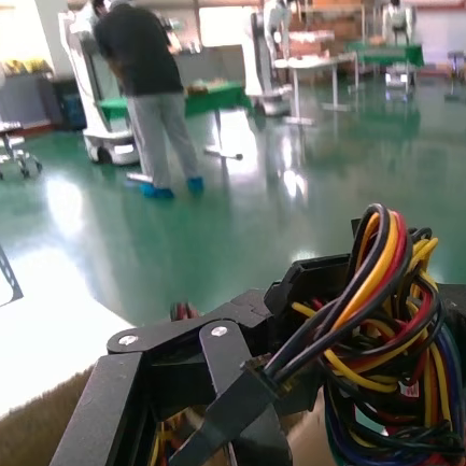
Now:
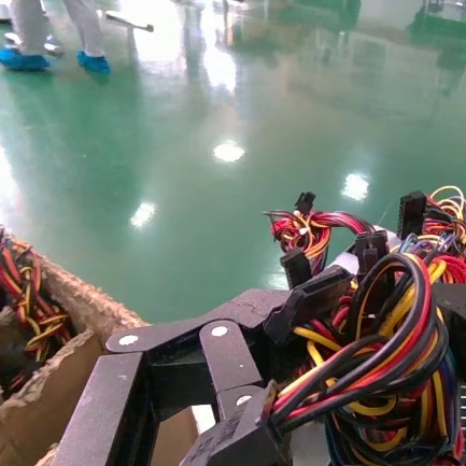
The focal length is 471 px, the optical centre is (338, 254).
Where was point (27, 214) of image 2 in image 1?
[142, 322]
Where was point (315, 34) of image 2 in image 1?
[380, 147]
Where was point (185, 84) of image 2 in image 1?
[267, 200]
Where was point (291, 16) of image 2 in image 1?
[357, 133]
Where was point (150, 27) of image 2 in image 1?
[239, 156]
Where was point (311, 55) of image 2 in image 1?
[377, 165]
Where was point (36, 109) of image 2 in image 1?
[147, 231]
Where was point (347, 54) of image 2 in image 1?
[411, 161]
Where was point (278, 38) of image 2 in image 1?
[347, 153]
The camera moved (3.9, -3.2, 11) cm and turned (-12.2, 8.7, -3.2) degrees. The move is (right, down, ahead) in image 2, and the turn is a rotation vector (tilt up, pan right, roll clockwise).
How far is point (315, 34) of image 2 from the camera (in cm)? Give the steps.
Same point in image 1: (380, 147)
Lens distortion: small
Corrected for the turn = (380, 147) rotated by (12.2, -8.7, 3.2) degrees = (318, 36)
Parallax in x = 318 - 315 = 3 px, too small to triangulate
Depth ≈ 391.1 cm
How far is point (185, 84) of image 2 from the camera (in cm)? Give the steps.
Same point in image 1: (267, 200)
Lens distortion: small
Corrected for the turn = (267, 200) rotated by (12.2, -8.7, 3.2) degrees = (192, 84)
Parallax in x = 192 - 185 = 7 px, too small to triangulate
Depth ≈ 292.0 cm
